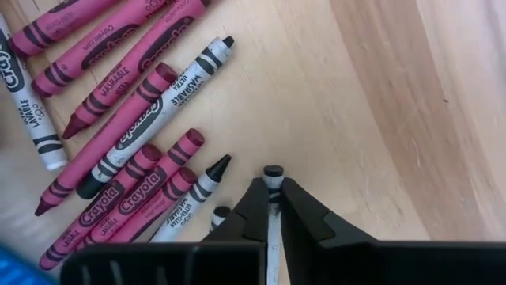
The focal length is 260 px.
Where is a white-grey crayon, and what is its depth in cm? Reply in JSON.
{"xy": [202, 68], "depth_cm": 9.5}
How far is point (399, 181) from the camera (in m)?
0.108
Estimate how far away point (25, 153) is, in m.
0.113
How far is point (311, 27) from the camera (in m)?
0.096
